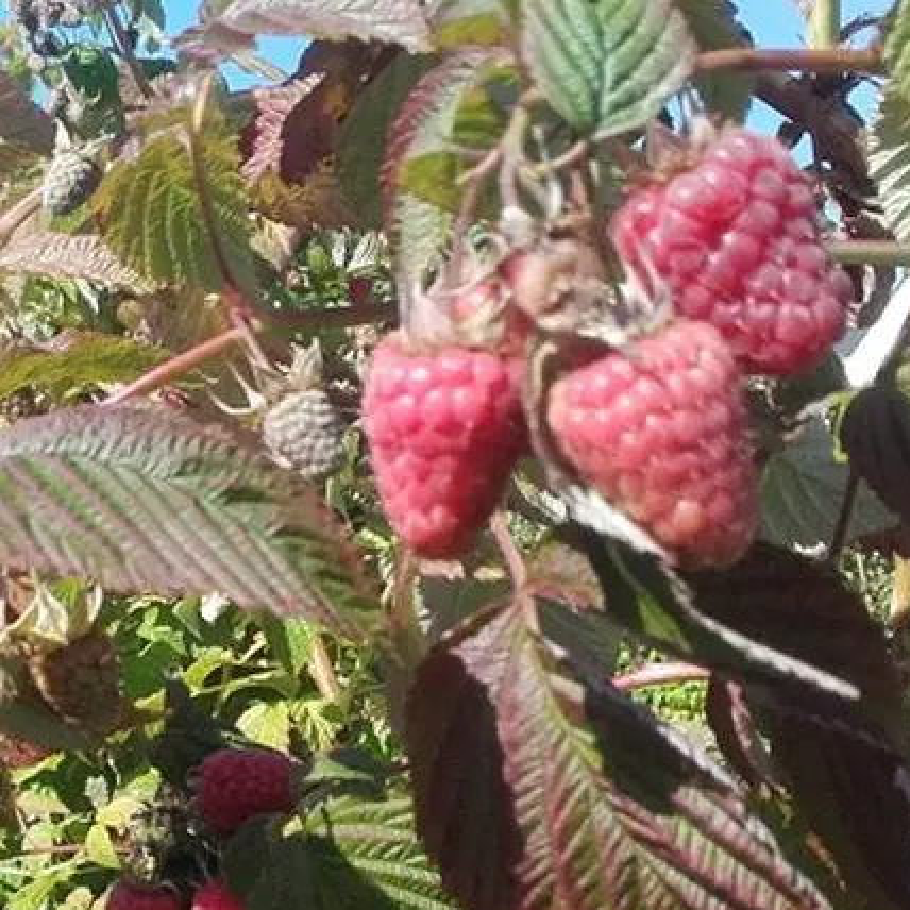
the raspberry at x=743, y=254 to the green leaf at x=154, y=513 dist: 7.6 centimetres.
camera depth of the raspberry at x=743, y=254: 27.3 centimetres.
camera range to the reddish leaf at x=602, y=847: 28.8 centimetres.
true distance the reddish leaf at x=602, y=847 to the spot at pixel x=632, y=851: 0.3 centimetres.
the green leaf at x=154, y=513 depth estimate: 30.8 centimetres.
